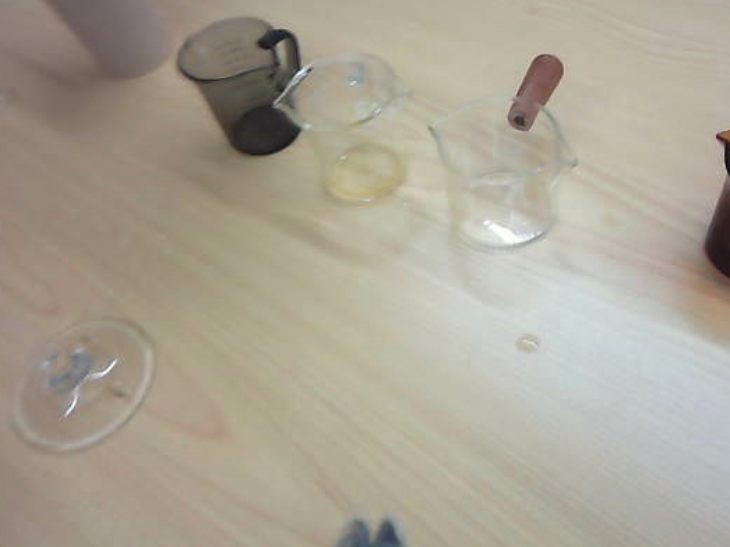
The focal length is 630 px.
Q: What distance separates the brown stubby handle @ (542, 78) from the camera, in centimetres? Roughly is fine. Leave out the unit.
A: 34
Q: Distance of the measuring cup @ (504, 169) from the lens, in centimetres? Roughly is fine. Leave out the unit.
A: 37
Q: How wide is the measuring cup @ (504, 169), so I know how far to open the claw, in centimetres? Roughly is fine. Leave out the unit.
A: 7
Q: Estimate the true distance between the measuring cup @ (504, 169) and the brown stubby handle @ (542, 78). (in centimetres) Roughly is fine. Leave out the unit.
A: 5
